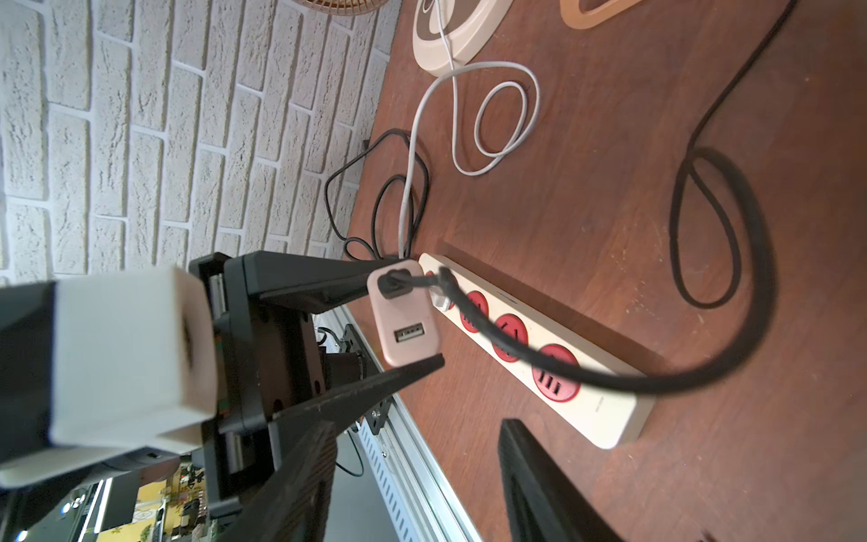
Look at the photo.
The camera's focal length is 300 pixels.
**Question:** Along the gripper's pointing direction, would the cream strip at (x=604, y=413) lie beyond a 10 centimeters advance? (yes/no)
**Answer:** No

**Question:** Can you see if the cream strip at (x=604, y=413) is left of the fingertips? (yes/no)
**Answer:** No

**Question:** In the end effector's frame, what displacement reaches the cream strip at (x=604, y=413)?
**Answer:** Right by 11.4 centimeters; down by 7.2 centimeters; forward by 6.9 centimeters

